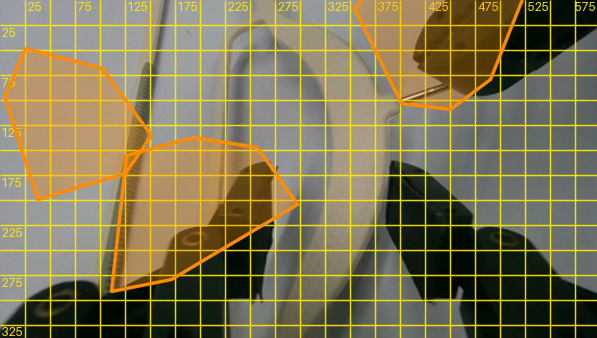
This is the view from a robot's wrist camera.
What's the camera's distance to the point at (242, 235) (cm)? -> About 7.2 centimetres
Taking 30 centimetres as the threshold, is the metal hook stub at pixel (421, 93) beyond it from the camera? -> Nope
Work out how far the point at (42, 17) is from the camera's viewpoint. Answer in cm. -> About 21.7 centimetres
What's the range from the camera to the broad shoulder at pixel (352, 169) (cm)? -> About 10.2 centimetres
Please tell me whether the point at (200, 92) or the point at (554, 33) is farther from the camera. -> The point at (200, 92)
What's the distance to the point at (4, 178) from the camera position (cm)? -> About 16.1 centimetres
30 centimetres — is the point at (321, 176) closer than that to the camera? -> Yep
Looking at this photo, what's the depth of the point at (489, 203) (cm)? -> About 11.6 centimetres
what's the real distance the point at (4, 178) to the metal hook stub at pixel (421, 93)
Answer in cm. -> About 21.0 centimetres
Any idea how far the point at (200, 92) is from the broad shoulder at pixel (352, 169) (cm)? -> About 10.3 centimetres
